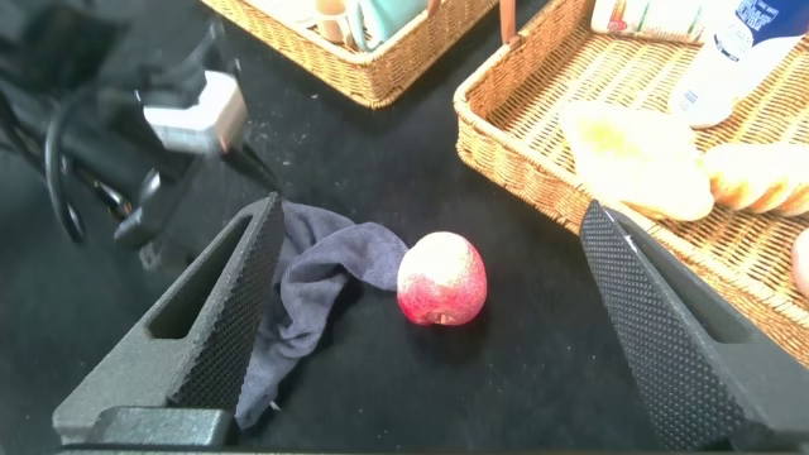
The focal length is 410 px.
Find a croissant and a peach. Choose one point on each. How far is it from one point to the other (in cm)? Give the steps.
Croissant: pixel (756, 172), depth ≈ 29.3 cm
Peach: pixel (443, 272), depth ≈ 29.0 cm
Offset in the image plane ≈ 23.8 cm
Depth offset = 29.3 - 29.0 = 0.3 cm
Total distance = √(offset in the image plane² + depth offset²) = √(23.8² + 0.3²) = 23.8 cm
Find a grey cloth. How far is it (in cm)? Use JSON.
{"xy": [335, 248], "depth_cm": 34.3}
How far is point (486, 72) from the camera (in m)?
0.36
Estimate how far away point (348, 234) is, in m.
0.35
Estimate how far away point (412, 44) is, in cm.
41.5
